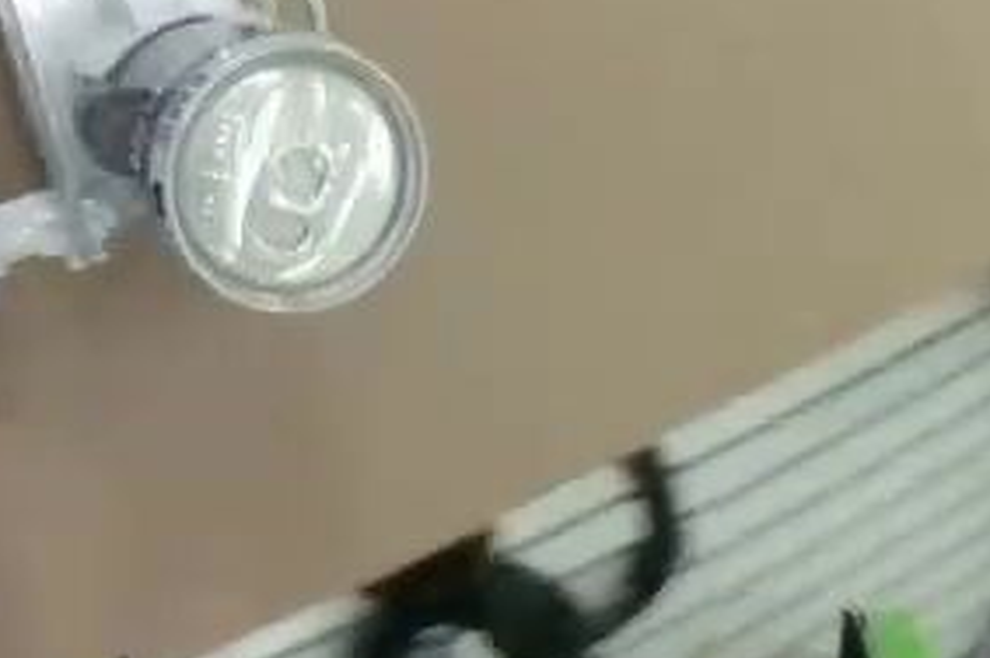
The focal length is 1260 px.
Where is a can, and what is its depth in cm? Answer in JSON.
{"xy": [278, 152], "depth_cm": 24.1}
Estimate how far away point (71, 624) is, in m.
0.403
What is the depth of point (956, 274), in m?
0.533
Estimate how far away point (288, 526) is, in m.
0.428
